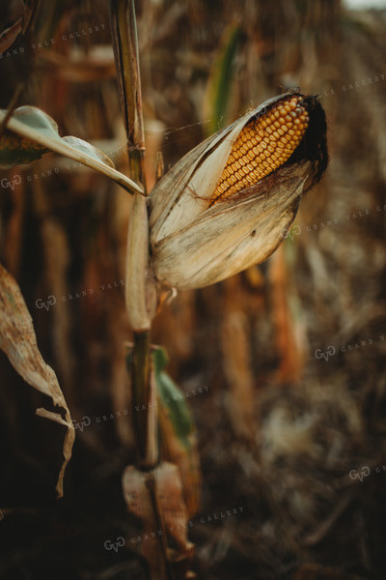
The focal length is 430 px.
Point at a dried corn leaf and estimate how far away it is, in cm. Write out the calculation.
Location: (163, 503)
Opposite edges: (132, 466), (182, 553)
Span in pixels = sqrt((182 - 132)^2 + (553 - 466)^2) = 100 px
Actual span ≈ 10.1 cm
Depth = focal length * actual span / span in pixels = 430 * 10.1 / 100 = 43.4 cm
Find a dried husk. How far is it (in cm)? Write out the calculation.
Location: (233, 218)
Opposite edges: (153, 271), (325, 126)
Span in pixels = sqrt((325 - 153)^2 + (271 - 126)^2) = 225 px
Actual span ≈ 18.9 cm
Depth = focal length * actual span / span in pixels = 430 * 18.9 / 225 = 36.1 cm
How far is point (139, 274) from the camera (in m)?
0.377
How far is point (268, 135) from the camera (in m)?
0.326
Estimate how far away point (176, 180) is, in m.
0.364
